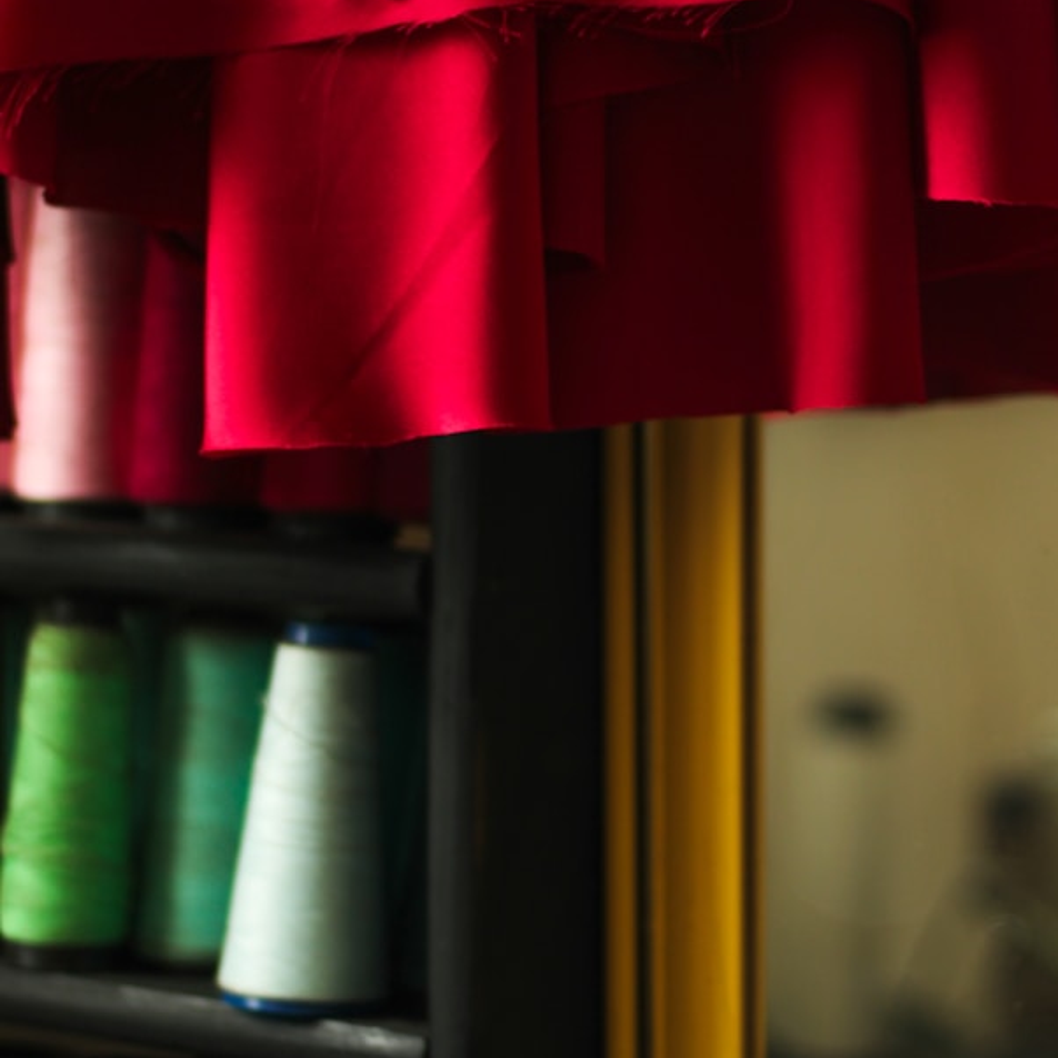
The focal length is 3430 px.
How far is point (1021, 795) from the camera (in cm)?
155.0
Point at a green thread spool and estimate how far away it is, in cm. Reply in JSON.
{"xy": [201, 789], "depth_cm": 156.9}
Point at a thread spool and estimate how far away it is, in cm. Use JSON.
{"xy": [313, 840], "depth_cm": 151.1}
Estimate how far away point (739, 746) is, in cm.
158.1
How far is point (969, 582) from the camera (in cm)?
155.7
